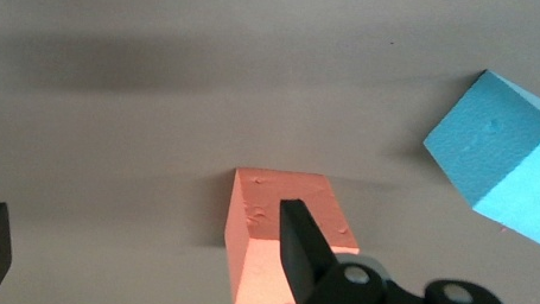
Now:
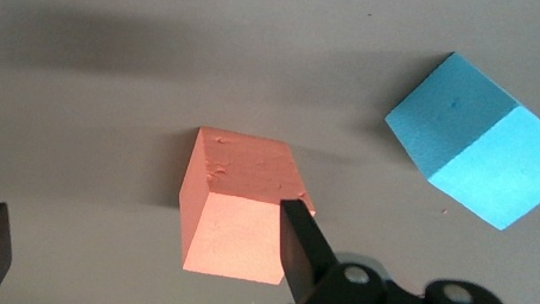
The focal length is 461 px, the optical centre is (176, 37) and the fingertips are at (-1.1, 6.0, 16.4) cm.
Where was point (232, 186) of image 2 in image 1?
[272, 229]
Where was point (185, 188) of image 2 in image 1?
[229, 229]
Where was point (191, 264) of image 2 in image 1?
out of view
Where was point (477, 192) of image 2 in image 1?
[528, 218]
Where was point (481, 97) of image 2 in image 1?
[519, 119]
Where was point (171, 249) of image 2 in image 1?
[223, 289]
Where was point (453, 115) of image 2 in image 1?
[493, 138]
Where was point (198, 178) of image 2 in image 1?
[239, 222]
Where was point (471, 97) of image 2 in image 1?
[509, 119]
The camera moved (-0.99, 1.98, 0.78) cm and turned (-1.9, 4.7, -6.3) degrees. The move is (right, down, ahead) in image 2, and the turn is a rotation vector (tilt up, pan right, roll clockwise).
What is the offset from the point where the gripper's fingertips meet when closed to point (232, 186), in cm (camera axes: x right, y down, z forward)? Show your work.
Same point in image 1: (272, 229)
Lens distortion: small
With the camera's turn undone = (272, 229) rotated by (1.9, -4.7, 6.3) degrees = (212, 216)
Parallax in y = 216 - 186 = 30 px
Pixels from centre = 216 - 37 = 179 px
Depth = (focal length × move down - pixels from centre × move ahead) / parallax = (461 × 1.98 - 179 × 0.78) / 30 = (912.78 - 139.62) / 30 = 773.16 / 30 = 25.8 cm
Right of the camera = (x - centre x) × depth / focal length = (232 - 176) × 25.8 / 461 = 3.1 cm
Down from the camera = (y - centre y) × depth / focal length = (186 - 37) × 25.8 / 461 = 8.3 cm
From the fingertips = (right, down, depth) - fingertips = (3.1, 8.3, 25.8) - (-1.1, 6.0, 16.4) = (4.2, 2.3, 9.4) cm
Between the fingers? no
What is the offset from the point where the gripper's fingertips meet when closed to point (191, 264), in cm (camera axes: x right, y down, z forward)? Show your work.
Same point in image 1: out of view, so can't triangulate
Depth by eye ≈ 26.2 cm
Right of the camera = (x - centre x) × depth / focal length = (191 - 176) × 26.2 / 461 = 0.9 cm
Down from the camera = (y - centre y) × depth / focal length = (264 - 37) × 26.2 / 461 = 12.9 cm
From the fingertips = (right, down, depth) - fingertips = (0.9, 12.9, 26.2) - (-1.1, 6.0, 16.4) = (2.0, 6.9, 9.8) cm
Between the fingers? no
